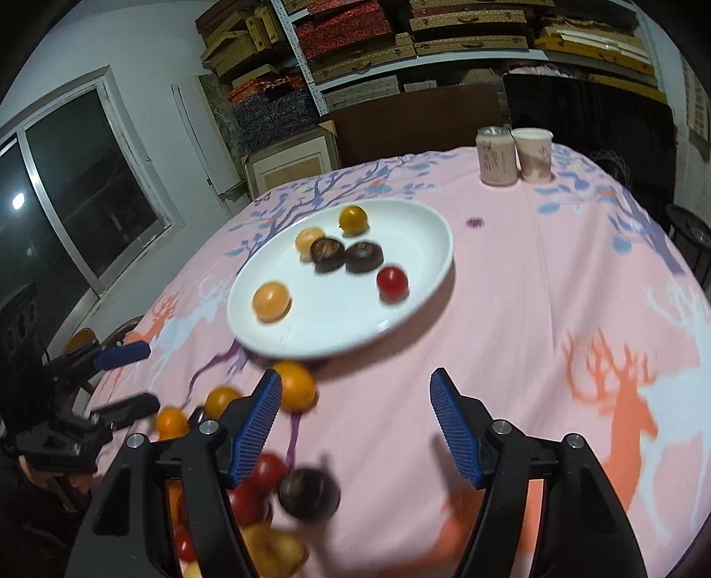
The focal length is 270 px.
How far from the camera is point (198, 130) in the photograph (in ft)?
3.84

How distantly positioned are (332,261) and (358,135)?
1.20m

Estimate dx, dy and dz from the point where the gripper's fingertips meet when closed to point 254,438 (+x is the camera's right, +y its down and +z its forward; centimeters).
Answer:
(-3.6, 0.9, -4.9)

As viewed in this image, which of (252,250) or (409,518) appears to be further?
(252,250)

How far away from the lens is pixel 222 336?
1.002 ft

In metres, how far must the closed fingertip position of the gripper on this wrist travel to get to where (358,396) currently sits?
0.08

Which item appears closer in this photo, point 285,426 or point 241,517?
point 241,517

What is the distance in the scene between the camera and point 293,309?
289 mm

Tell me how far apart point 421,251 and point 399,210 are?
82mm

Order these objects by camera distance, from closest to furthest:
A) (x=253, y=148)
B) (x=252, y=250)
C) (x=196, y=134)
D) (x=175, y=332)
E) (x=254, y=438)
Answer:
(x=254, y=438), (x=175, y=332), (x=252, y=250), (x=196, y=134), (x=253, y=148)

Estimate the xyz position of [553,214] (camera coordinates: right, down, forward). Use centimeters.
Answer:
(25.5, -11.6, 27.4)

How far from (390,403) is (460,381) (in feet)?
0.17

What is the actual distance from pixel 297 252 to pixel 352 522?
32.5 centimetres

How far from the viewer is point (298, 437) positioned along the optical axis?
0.619ft

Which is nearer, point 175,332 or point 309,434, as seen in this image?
point 309,434

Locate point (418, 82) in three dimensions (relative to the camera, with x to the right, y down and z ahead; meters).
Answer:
(0.295, -1.066, 0.978)

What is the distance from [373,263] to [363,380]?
0.422 feet

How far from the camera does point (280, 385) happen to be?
0.379 ft

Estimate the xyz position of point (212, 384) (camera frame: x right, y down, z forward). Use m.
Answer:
(-0.154, 0.086, 0.252)

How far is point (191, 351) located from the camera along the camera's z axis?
0.30 m

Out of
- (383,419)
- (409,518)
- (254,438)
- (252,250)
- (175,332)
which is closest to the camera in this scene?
(254,438)

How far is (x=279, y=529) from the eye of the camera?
13.3 cm

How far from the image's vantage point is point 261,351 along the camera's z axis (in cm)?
21.5

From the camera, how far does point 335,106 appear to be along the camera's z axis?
3.839ft

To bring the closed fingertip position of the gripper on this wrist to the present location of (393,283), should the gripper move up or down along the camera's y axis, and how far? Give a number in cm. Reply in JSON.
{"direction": "up", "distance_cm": 5.3}

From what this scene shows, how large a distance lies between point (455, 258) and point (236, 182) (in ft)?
5.50

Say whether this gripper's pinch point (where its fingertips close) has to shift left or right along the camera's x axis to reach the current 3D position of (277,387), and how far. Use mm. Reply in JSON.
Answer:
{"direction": "left", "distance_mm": 36}
